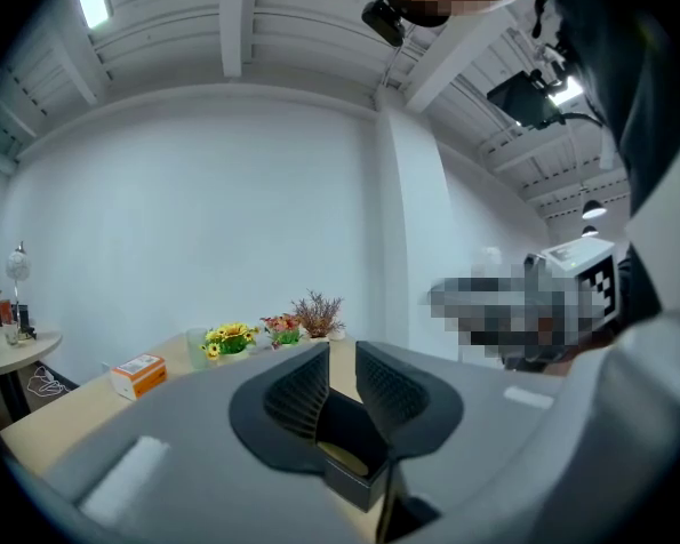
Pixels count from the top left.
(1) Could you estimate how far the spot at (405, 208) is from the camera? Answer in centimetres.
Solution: 99.0
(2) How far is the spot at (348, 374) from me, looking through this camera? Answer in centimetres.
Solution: 55.5
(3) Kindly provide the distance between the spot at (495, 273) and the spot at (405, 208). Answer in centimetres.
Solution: 86.1
